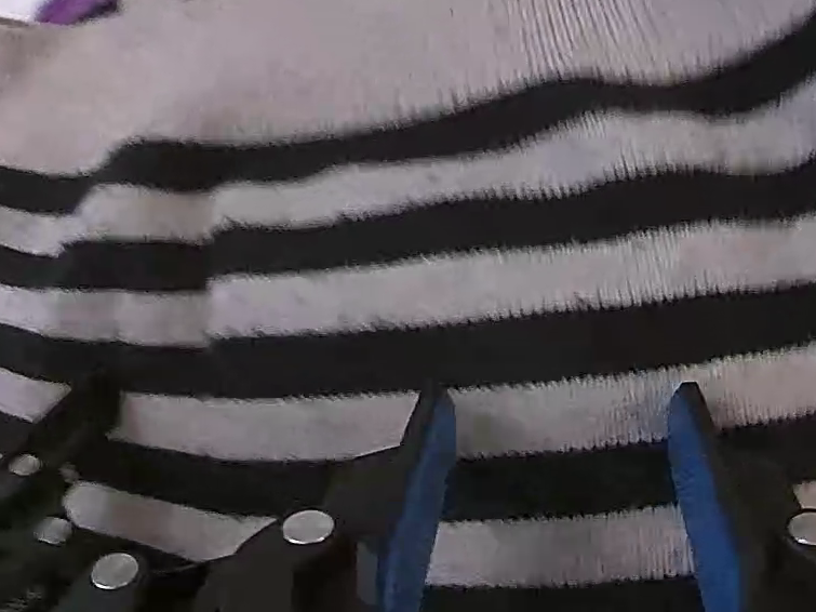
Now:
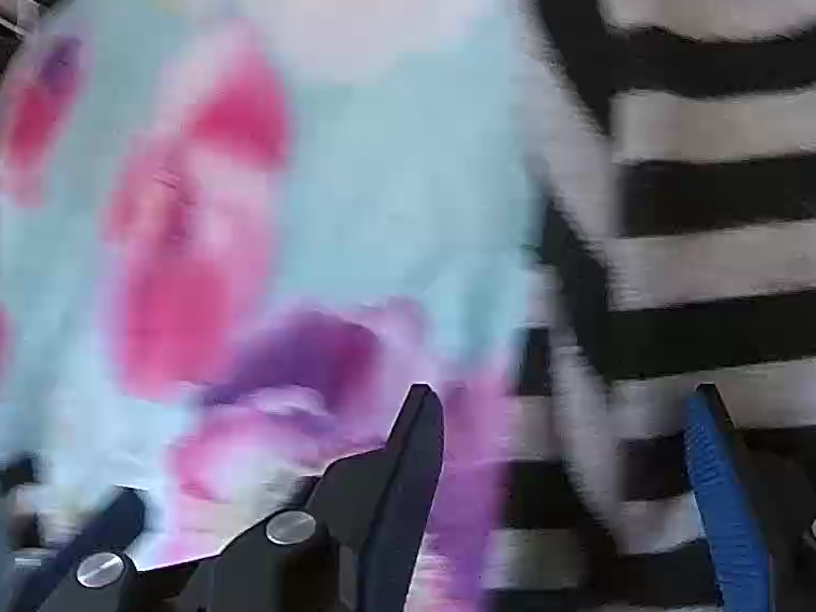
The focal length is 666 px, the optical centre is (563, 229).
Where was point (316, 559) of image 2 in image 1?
on the gripper
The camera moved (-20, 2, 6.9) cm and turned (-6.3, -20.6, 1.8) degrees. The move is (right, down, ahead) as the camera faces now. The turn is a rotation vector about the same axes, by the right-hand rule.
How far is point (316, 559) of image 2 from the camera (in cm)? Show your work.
Match in image 1: it moves with the camera, so can't triangulate
Depth ≈ 7.2 cm
